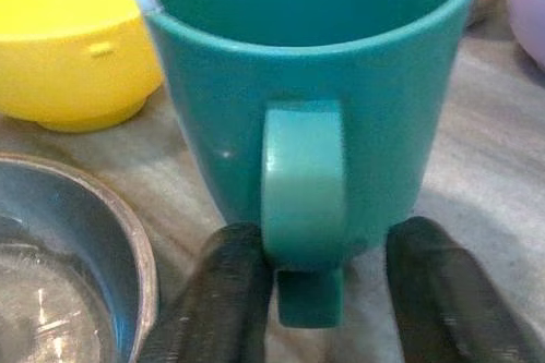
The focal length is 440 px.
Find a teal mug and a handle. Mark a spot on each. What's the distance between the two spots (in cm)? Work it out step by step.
Teal mug: at (307, 70), depth ≈ 8.6 cm
Handle: at (304, 193), depth ≈ 8.2 cm
Difference in the image plane ≈ 2.5 cm
Depth difference = 8.6 - 8.2 = 0.4 cm
Distance = √(difference in the image plane² + depth difference²) = √(2.5² + 0.4²) = 2.5 cm
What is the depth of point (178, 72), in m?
0.100
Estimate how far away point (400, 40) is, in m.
0.088
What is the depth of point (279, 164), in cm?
8.4
